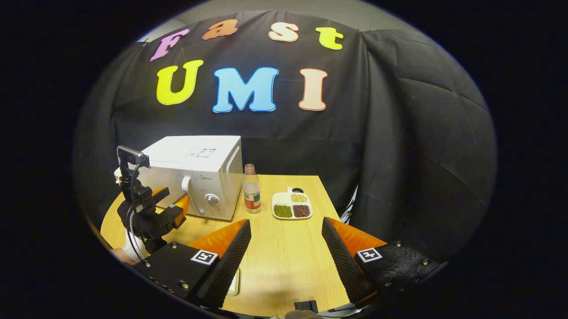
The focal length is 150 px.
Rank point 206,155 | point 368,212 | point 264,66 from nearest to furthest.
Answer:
1. point 206,155
2. point 264,66
3. point 368,212

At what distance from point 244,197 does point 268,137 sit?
0.43m

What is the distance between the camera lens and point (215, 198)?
0.37m

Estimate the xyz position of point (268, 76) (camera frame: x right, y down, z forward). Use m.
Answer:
(-0.092, -0.525, 0.637)

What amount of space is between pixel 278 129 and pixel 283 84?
0.975 ft

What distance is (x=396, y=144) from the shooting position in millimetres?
529

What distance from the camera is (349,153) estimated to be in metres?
0.89

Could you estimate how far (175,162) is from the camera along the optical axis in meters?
0.33

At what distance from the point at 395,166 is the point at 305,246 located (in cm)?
57.8

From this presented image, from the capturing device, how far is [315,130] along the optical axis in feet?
2.66

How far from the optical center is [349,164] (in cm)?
92.3

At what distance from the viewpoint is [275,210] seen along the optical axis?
52.7cm

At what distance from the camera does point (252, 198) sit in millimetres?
476

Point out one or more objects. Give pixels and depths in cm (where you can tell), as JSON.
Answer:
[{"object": "clear bottle", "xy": [251, 195]}, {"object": "worktop", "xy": [284, 248], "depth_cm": 37.1}, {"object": "oven", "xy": [195, 173], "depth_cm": 32.6}]

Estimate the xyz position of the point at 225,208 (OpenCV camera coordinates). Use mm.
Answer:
(-191, 167, 406)

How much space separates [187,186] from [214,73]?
0.68 metres

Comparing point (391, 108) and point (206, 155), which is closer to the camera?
point (206, 155)

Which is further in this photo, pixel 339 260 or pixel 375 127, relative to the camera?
pixel 375 127
